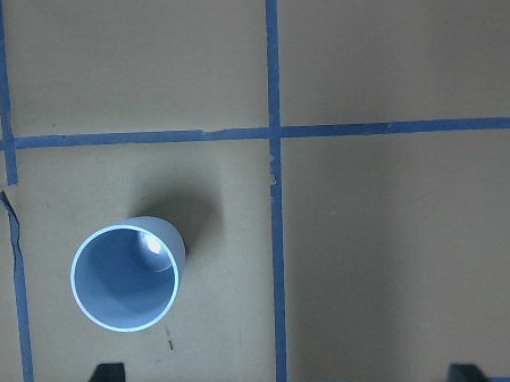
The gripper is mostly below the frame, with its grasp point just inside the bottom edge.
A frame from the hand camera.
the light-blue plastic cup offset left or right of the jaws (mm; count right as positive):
-117
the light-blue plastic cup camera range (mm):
477
